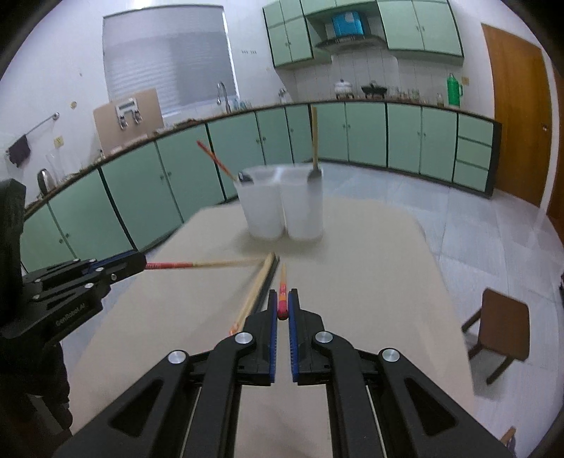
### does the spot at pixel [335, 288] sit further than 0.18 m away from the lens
yes

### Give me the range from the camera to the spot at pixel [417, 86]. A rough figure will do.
1.6 m

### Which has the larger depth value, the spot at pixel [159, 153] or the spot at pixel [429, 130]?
the spot at pixel [429, 130]

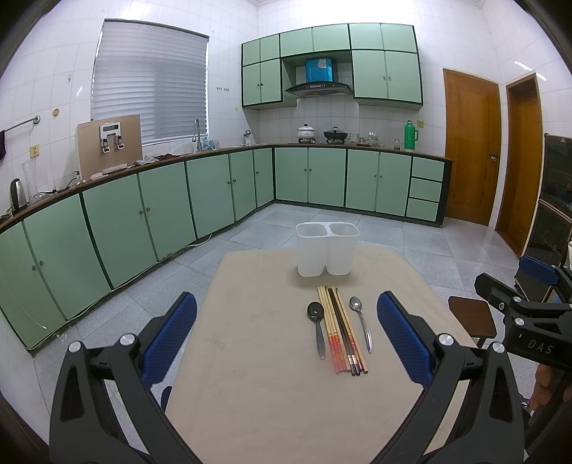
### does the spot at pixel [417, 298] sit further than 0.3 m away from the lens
yes

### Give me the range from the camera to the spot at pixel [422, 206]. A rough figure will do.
2.0 m

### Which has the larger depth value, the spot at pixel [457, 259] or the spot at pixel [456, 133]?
the spot at pixel [456, 133]

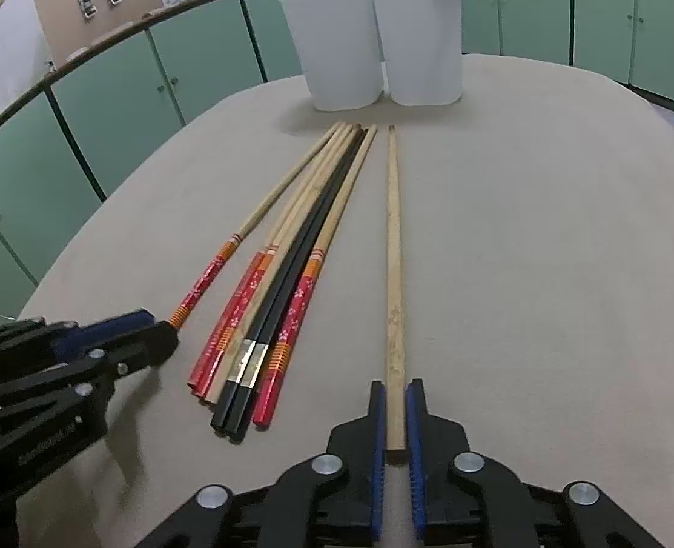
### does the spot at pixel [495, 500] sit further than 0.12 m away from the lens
no

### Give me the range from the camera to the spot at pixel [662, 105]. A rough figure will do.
1.2 m

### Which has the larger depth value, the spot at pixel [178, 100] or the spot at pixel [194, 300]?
the spot at pixel [178, 100]

